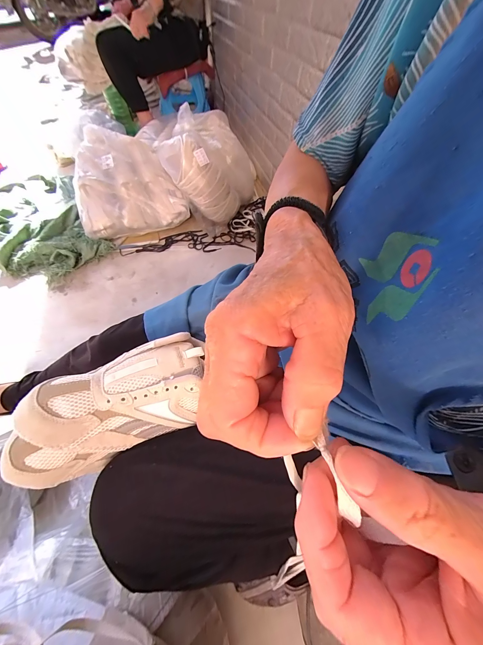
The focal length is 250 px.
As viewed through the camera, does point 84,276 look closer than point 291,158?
No

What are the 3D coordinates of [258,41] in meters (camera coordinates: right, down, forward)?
(0.063, -1.083, 0.969)

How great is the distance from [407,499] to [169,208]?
1125 millimetres

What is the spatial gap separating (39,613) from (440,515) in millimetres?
457

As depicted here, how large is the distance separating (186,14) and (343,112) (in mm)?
1686

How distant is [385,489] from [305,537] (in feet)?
0.109

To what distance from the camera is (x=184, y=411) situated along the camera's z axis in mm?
287

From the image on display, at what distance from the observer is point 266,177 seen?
1183mm

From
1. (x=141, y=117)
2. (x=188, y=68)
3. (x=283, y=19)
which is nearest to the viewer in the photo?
(x=283, y=19)

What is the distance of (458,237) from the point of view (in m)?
0.142

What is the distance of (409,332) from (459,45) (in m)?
0.154

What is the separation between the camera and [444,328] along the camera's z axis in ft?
0.485

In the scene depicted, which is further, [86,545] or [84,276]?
[84,276]

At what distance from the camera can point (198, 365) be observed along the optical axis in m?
0.299

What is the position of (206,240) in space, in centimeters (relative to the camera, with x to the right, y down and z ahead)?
(-14.4, -33.4, 102.9)

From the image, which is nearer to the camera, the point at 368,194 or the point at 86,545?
the point at 368,194

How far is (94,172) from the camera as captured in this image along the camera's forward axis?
3.114 feet

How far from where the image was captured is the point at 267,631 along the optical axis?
446 mm

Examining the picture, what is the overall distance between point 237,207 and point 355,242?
0.941 m

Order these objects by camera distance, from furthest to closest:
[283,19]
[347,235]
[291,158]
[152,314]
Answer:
[283,19] → [152,314] → [291,158] → [347,235]

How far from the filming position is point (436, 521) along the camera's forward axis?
0.274 ft

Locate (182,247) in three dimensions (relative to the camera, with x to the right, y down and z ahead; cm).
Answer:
(-24.2, -30.4, 101.3)

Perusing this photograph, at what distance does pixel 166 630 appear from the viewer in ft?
1.019
